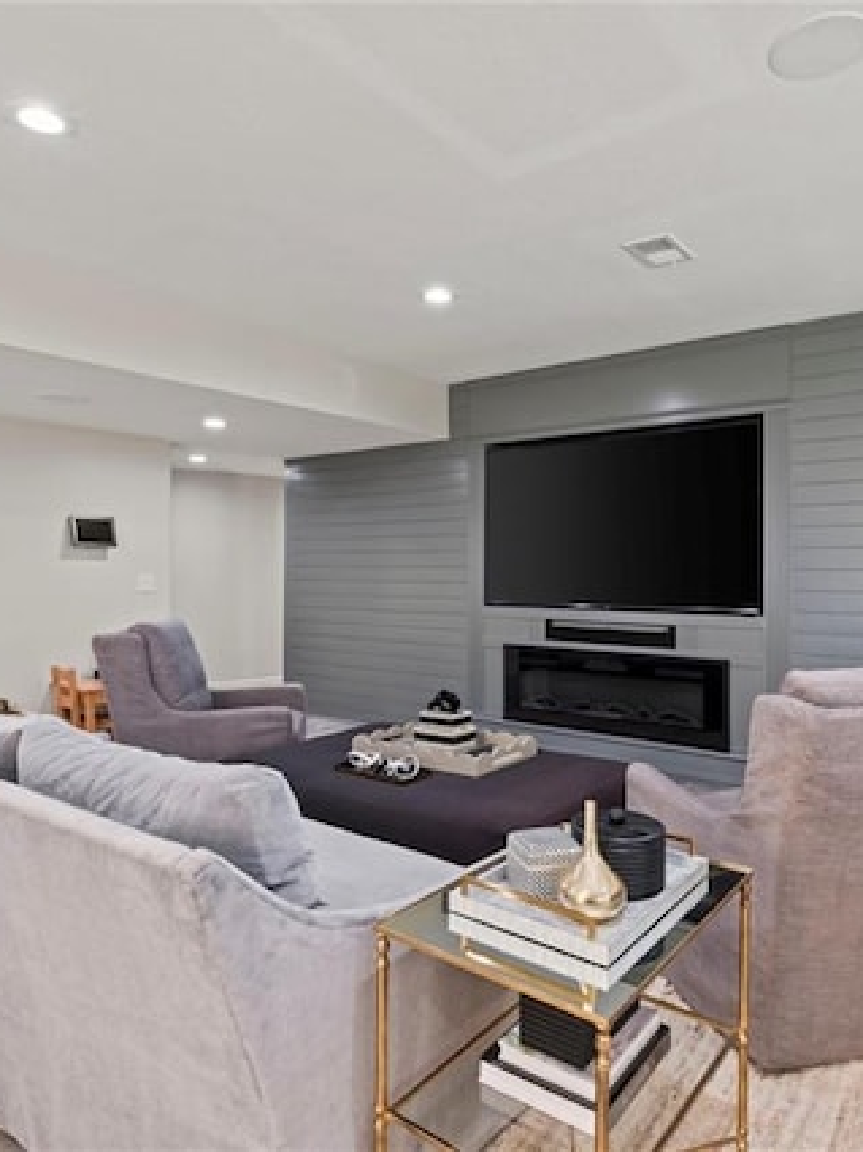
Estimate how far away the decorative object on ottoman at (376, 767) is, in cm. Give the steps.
Edges: (338, 765), (423, 771)
Actual size ≈ 33.0 cm
Size in the image = √((423 − 338)² + (771 − 765)²) = 85 px
Focal length ≈ 760 px
Distance from the camera = focal length × actual size ÷ size in the image = 760 × 33.0 ÷ 85 = 295.1 cm
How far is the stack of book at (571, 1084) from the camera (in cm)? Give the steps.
Edges: (477, 1078), (668, 1052)
Actual size ≈ 35.8 cm
Size in the image = √((668 − 477)² + (1078 − 1052)²) = 193 px
Distance from the camera = focal length × actual size ÷ size in the image = 760 × 35.8 ÷ 193 = 141.0 cm
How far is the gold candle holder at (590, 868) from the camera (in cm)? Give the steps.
Edges: (583, 801), (620, 912)
Actual size ≈ 20.0 cm
Size in the image = √((620 − 583)² + (912 − 801)²) = 117 px
Distance from the camera = focal length × actual size ÷ size in the image = 760 × 20.0 ÷ 117 = 129.9 cm
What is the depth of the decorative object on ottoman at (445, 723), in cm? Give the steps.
Edges: (410, 730), (479, 730)
Actual size ≈ 29.0 cm
Size in the image = 479 − 410 = 69 px
Distance from the camera = focal length × actual size ÷ size in the image = 760 × 29.0 ÷ 69 = 319.4 cm
